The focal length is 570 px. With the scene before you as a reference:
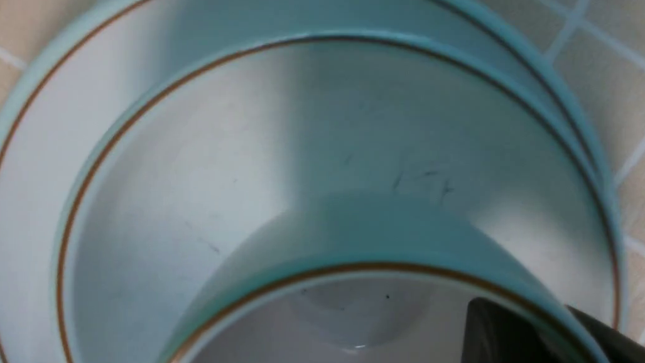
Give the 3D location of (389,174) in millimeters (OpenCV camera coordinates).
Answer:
(20, -2, 171)

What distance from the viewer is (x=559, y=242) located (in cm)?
17.0

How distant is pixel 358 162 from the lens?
170mm

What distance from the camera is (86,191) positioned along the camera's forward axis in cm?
16.6

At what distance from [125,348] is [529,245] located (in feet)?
0.415

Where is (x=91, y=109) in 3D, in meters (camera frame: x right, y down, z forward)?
(-0.066, -0.021, 0.162)

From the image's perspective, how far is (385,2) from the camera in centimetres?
15.9

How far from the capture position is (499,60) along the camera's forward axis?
0.523 feet

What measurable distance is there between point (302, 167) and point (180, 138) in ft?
0.120

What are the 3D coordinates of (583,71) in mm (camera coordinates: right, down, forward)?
(75, -31, 165)

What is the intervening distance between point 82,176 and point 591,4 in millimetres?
153

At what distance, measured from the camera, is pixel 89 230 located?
16.8cm

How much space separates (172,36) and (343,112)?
5.3 centimetres

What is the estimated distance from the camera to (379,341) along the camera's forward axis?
6.96 inches

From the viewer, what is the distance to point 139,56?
0.159 metres

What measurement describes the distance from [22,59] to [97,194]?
0.137ft

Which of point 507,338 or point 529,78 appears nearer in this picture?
point 507,338

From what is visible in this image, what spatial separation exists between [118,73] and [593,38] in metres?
0.135

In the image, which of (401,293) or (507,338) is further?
(401,293)

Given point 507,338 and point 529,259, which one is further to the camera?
point 529,259

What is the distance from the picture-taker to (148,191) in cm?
16.7
